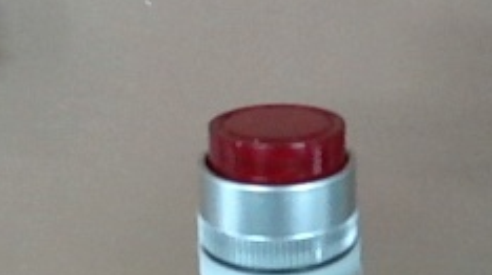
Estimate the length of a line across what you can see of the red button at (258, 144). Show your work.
Real size ≈ 2.2 cm
Endpoints: (209, 144), (343, 144)
Size in the image = 343 - 209 = 134 px
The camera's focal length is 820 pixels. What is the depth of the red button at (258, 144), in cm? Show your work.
Distance = focal length * real size / size in the image = 820 * 2.2 / 134 = 13.5 cm
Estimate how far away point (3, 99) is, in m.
0.36
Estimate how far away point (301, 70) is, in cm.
35.8
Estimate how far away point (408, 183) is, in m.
0.37
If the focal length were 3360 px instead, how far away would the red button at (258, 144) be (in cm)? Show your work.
Distance = focal length * real size / size in the image = 3360 * 2.2 / 134 = 55.2 cm
